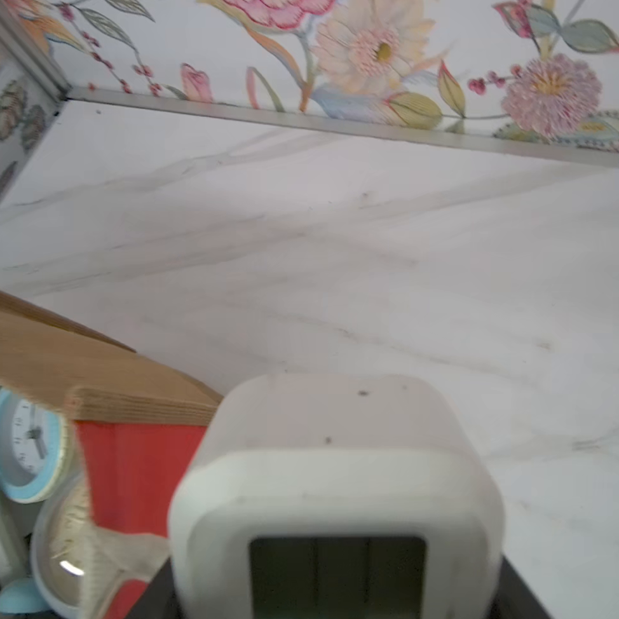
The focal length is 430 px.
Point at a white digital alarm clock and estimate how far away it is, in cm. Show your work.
Position in the image: (337, 509)
Edges: (170, 542), (501, 542)
Apparent span = 501 - 170 = 331 px
Real span: about 5.2 cm
Depth = focal length * real span / apparent span = 430 * 5.2 / 331 = 6.8 cm
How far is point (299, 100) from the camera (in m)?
0.548
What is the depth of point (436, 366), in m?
0.384
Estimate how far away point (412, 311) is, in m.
0.409
